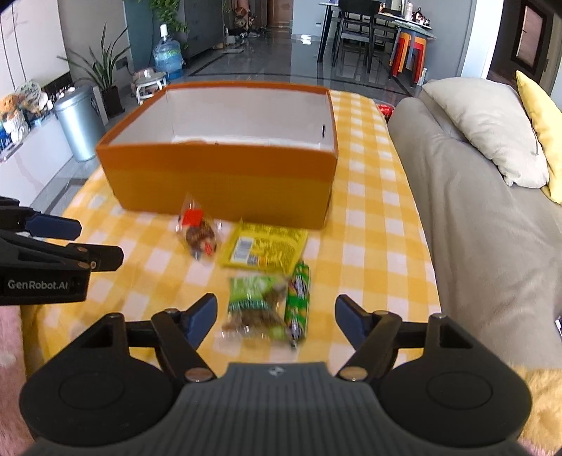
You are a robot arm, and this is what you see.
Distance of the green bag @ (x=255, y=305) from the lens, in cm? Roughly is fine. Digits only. 23
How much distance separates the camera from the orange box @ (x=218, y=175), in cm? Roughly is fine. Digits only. 28
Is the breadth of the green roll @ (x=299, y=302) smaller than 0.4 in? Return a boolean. False
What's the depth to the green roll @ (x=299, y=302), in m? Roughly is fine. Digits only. 0.25
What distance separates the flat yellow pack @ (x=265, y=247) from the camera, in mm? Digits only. 291
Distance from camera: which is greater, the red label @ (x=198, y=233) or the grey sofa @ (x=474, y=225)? grey sofa
